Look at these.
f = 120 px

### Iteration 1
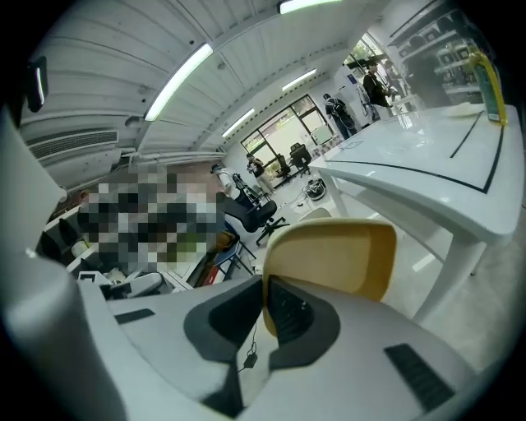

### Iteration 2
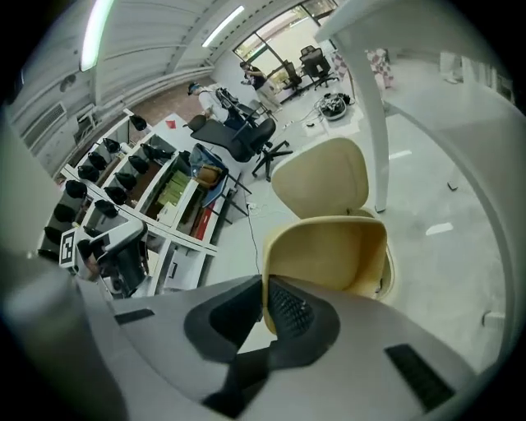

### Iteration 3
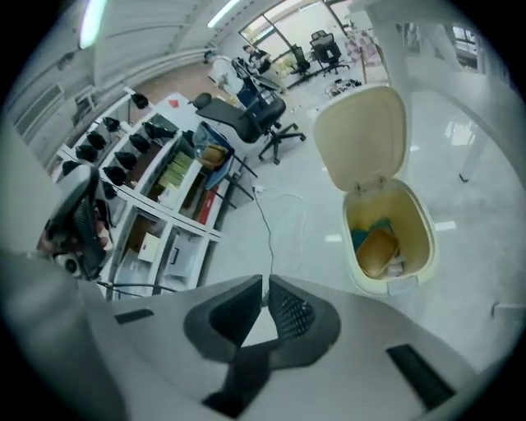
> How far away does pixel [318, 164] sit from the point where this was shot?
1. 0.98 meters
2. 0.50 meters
1
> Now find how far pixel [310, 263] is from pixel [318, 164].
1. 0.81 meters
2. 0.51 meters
1
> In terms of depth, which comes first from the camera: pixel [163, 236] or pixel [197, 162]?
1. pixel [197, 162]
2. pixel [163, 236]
2
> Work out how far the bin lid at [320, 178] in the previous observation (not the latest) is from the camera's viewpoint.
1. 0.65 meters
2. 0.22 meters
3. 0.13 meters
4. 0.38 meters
2
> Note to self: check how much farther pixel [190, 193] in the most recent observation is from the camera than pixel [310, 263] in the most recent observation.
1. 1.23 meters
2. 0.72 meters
1
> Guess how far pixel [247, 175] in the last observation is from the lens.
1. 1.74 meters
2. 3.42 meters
1
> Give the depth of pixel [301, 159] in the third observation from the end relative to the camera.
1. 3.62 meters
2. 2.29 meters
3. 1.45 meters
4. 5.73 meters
1
